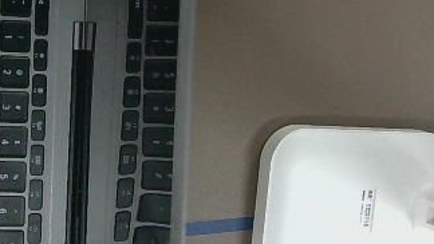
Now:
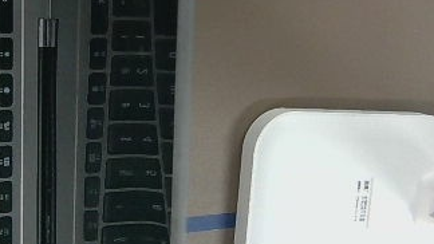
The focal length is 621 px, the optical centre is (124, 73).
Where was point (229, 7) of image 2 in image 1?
[250, 35]
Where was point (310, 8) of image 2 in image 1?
[321, 37]
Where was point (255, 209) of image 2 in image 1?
[271, 214]
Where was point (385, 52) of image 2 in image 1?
[388, 76]
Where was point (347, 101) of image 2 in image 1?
[354, 119]
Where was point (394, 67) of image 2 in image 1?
[396, 89]
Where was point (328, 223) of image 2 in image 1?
[336, 227]
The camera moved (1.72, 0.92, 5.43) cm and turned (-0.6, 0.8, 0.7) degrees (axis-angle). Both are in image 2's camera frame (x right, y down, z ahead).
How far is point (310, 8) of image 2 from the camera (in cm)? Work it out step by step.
In image 1: (321, 37)
Lens distortion: small
Corrected for the turn = (321, 37) rotated by (0.6, -0.8, -0.7) degrees = (311, 28)
Disparity in y = 28 − 8 = 20 px
Pixels from centre = 28 − 73 = -45 px
Depth = (focal length × move down − pixels from centre × move ahead) / disparity = (621 × 0.92 − (-45) × 5.43) / 20 = (571.32 − (-244.35)) / 20 = 815.67 / 20 = 40.8 cm
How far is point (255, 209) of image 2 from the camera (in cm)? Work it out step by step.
In image 1: (271, 214)
Lens distortion: small
Corrected for the turn = (271, 214) rotated by (0.6, -0.8, -0.7) degrees = (263, 205)
Disparity in x = 263 − 255 = 8 px, too small to triangulate
Depth ≈ 39.2 cm
